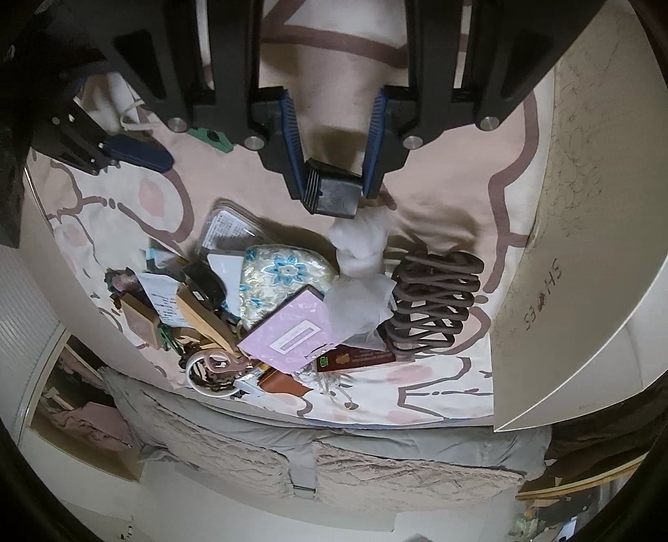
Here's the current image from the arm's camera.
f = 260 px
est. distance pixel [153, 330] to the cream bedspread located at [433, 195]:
334 millimetres
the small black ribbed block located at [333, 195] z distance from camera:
115 millimetres
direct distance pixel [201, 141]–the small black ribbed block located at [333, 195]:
103 millimetres
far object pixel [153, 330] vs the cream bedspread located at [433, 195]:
Pixel [153, 330]
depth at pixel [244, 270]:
174 millimetres
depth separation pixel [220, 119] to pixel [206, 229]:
126 millimetres
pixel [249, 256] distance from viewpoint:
168 millimetres
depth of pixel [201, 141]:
141 millimetres
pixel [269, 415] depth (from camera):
658 millimetres
